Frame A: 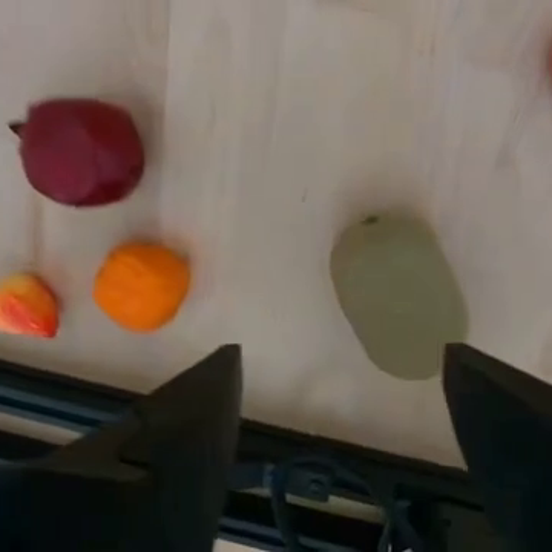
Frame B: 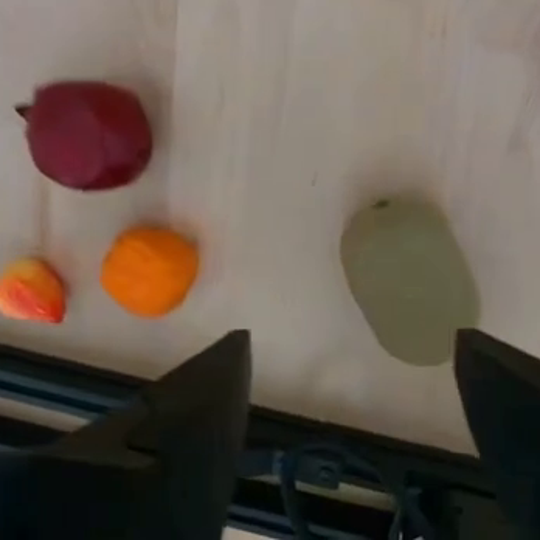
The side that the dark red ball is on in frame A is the left.
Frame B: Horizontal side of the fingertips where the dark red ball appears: left
